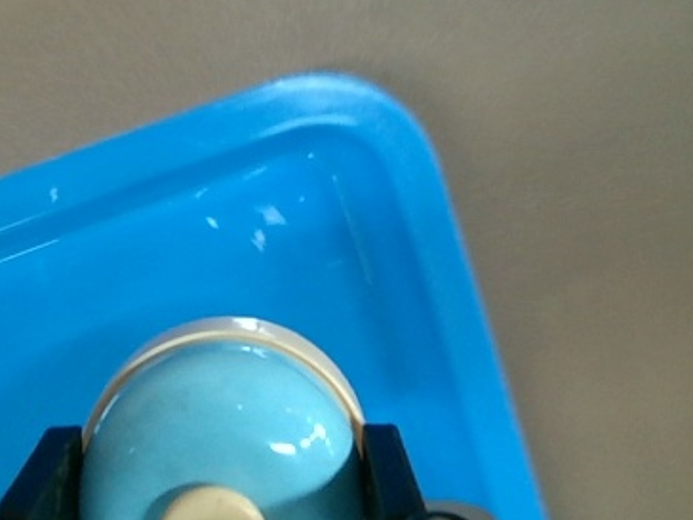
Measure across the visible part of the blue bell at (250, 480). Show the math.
Real span ≈ 5.3 cm
Edge pixels: (82, 480), (360, 480)
Span in the image = 360 - 82 = 278 px
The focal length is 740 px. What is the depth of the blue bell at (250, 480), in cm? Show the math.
Depth = focal length × real span / span in the image = 740 × 5.3 / 278 = 14.1 cm
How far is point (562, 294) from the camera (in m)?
0.256
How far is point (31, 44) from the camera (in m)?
0.223
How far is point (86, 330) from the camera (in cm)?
23.4
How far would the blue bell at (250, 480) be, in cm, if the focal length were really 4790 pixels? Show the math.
Depth = focal length × real span / span in the image = 4790 × 5.3 / 278 = 91.3 cm
